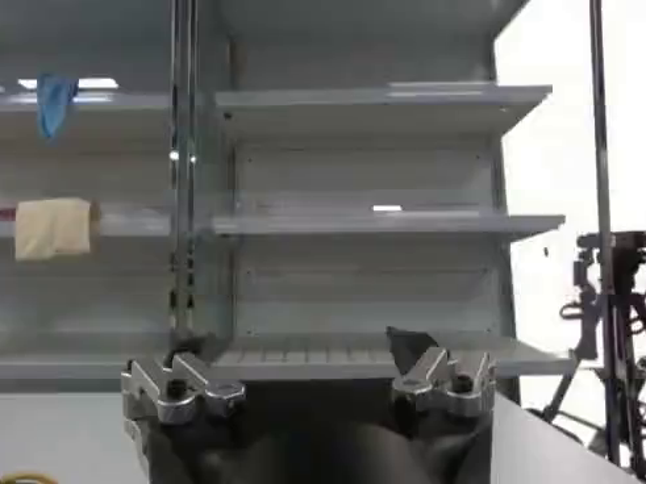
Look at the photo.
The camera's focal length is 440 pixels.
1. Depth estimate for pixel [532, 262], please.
approximately 149.5 cm
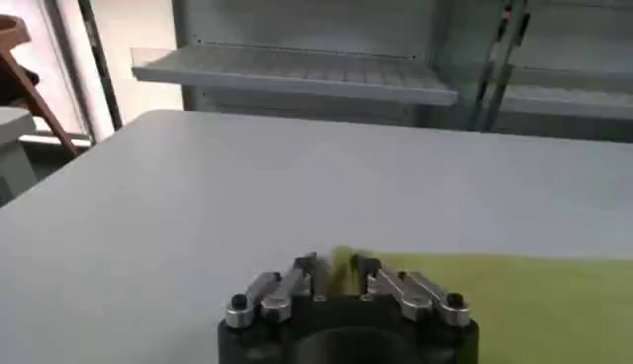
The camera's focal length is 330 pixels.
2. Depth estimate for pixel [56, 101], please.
approximately 165.2 cm
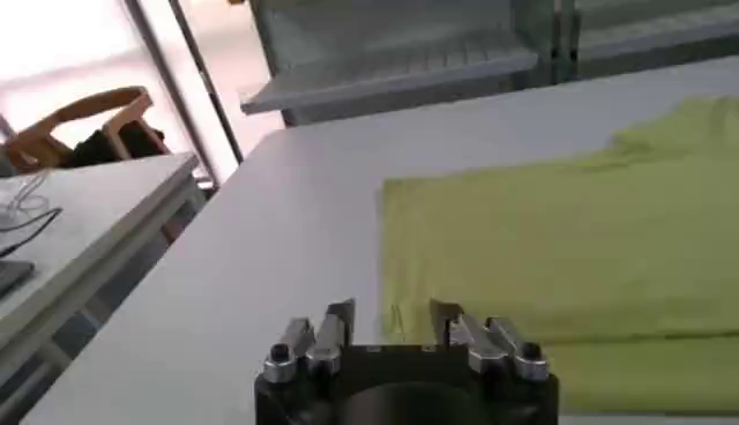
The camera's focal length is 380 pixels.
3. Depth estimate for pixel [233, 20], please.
approximately 157.0 cm
